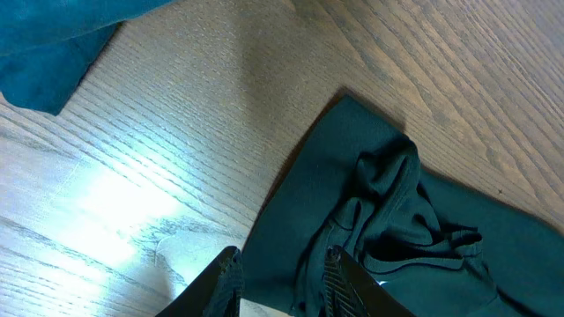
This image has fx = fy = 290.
Question: Give the horizontal offset in the image from the fingertips to the dark blue garment near (55,32).
Answer: Left 4.3 in.

Question: how far do I still have to push forward to be even with the dark blue garment near (55,32)
Answer: Around 3.1 in.

Question: For the tool to point directly at the dark blue garment near (55,32), does it move up or down in the camera picture?
Answer: Up.

